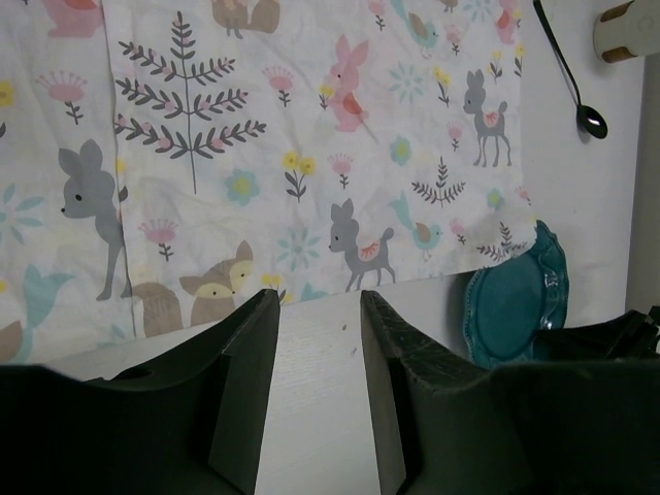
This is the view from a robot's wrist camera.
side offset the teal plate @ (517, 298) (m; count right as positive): 0.23
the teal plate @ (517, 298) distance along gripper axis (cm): 19
